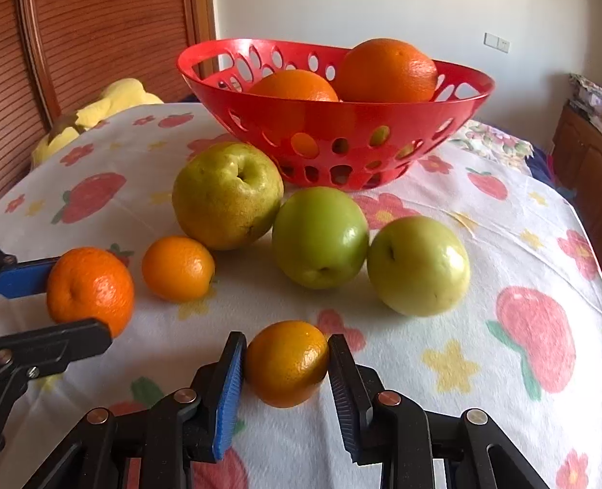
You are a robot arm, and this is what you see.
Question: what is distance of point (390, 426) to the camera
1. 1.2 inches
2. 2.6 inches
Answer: 2.

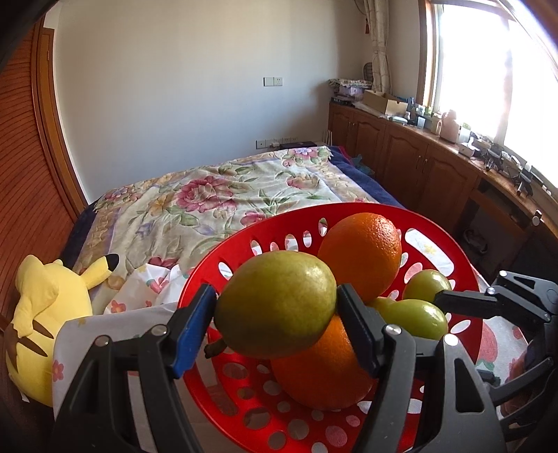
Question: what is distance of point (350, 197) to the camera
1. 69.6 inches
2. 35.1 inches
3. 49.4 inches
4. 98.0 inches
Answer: 2.

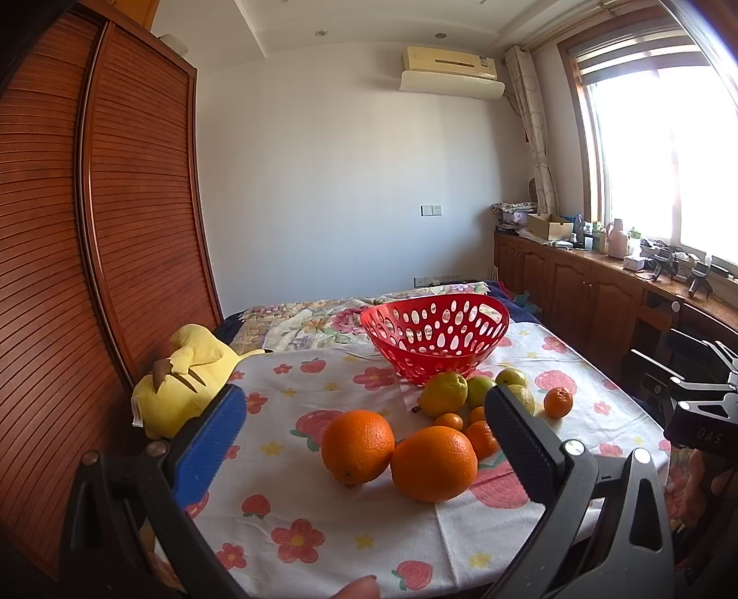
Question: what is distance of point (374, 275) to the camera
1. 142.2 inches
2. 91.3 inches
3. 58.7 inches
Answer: 2.

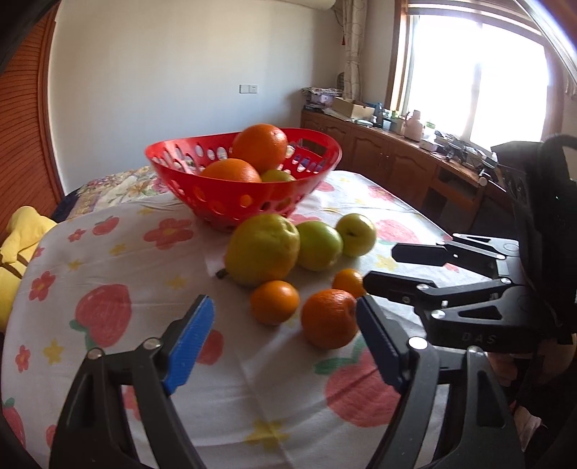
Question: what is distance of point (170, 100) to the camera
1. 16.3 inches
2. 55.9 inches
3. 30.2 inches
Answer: 2.

